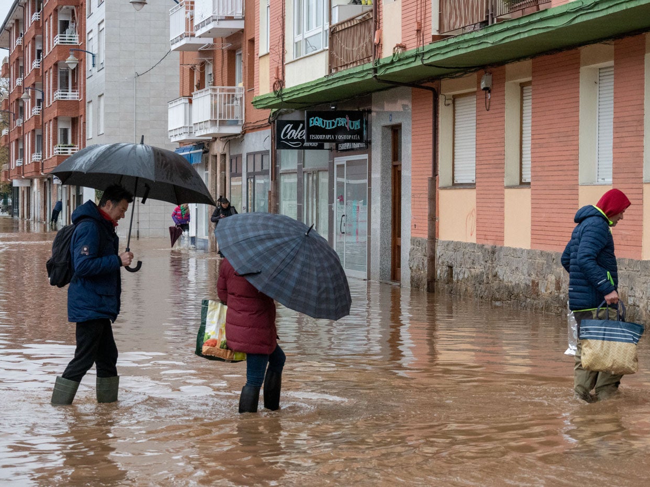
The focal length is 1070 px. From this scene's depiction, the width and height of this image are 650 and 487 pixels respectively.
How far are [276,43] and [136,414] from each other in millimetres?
19843

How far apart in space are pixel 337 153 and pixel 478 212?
7034 millimetres

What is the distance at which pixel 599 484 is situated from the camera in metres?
5.84

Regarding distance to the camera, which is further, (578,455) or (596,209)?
(596,209)

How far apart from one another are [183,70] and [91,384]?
105 feet

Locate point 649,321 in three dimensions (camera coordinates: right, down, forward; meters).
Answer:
(4.11, 0.98, 13.52)

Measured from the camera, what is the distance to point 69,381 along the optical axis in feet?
26.0

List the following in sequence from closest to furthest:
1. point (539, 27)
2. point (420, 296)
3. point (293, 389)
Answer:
point (293, 389)
point (539, 27)
point (420, 296)

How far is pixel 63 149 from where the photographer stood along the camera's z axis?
61.5m

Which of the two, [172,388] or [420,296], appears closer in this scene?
[172,388]

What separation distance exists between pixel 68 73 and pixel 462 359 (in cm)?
5671

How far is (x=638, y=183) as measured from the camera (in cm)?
1408

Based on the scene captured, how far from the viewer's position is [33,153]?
75988mm

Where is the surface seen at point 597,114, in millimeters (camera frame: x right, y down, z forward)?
(3902, -1853, 15307)

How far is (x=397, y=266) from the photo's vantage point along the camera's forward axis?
22.2 m

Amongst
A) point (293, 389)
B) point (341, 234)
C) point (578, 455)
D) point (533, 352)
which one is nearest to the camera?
point (578, 455)

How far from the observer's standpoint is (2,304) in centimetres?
1678

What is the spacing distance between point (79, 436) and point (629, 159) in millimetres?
9397

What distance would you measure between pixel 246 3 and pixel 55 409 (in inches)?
982

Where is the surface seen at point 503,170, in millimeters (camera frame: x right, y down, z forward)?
(2940, -1206, 17547)

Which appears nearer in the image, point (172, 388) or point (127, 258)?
point (127, 258)

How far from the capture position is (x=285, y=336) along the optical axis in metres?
13.1

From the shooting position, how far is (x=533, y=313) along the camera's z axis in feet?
52.1
